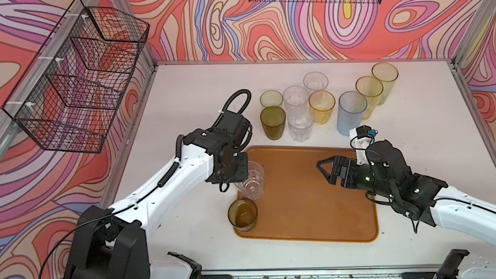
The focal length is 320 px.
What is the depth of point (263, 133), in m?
1.005
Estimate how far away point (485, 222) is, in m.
0.509
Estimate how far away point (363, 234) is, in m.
0.834
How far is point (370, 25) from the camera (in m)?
1.157
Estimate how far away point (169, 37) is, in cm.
117.9
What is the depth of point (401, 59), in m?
1.271
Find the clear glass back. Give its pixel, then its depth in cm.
(314, 80), 112.5 cm
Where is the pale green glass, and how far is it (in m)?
(268, 98), 1.038 m
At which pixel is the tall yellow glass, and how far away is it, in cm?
(371, 87), 104.3 cm
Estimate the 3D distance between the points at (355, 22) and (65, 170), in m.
0.974
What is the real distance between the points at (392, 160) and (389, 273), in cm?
36.5
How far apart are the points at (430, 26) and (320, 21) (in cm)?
39.9
